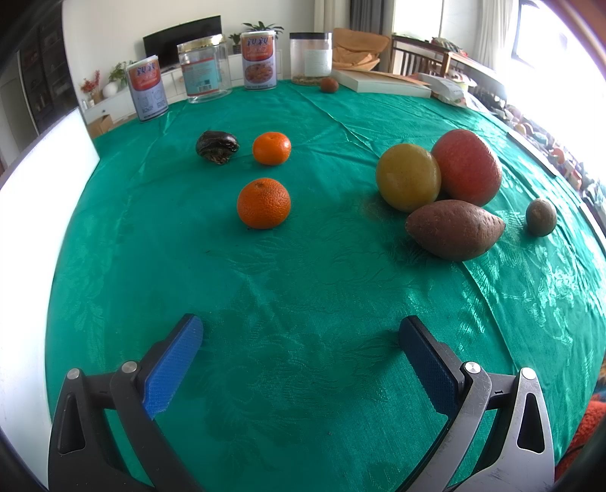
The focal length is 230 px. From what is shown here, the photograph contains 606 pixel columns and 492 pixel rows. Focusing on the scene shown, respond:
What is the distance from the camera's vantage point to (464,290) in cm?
12.2

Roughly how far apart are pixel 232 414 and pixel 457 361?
3.90 inches

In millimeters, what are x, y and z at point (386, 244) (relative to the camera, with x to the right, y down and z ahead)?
(56, -5, 144)

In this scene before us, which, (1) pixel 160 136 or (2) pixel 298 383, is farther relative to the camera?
(1) pixel 160 136

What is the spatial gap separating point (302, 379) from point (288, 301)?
42 mm

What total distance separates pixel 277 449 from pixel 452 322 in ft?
0.38

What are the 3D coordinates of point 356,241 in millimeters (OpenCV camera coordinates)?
(36, -6, 145)

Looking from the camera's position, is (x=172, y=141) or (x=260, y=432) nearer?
(x=260, y=432)

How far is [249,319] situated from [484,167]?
0.19 m

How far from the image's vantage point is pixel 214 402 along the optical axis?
8.9 centimetres

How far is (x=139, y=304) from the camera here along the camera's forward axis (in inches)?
4.59

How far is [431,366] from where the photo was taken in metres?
0.07

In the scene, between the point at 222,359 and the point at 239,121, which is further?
the point at 239,121

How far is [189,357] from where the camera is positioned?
0.308ft

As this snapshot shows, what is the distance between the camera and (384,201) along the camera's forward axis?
0.552 feet

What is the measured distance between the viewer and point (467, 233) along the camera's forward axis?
0.11 metres

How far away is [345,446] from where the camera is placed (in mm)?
77

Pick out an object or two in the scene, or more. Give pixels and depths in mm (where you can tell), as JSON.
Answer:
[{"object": "sweet potato", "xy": [454, 230], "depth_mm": 113}, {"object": "dark wrinkled fruit", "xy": [216, 147], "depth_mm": 184}, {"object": "green tablecloth", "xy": [303, 284], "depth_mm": 128}, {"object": "small brown fruit", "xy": [541, 217]}, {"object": "red apple", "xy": [467, 167], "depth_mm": 130}, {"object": "white box", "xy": [41, 181]}]
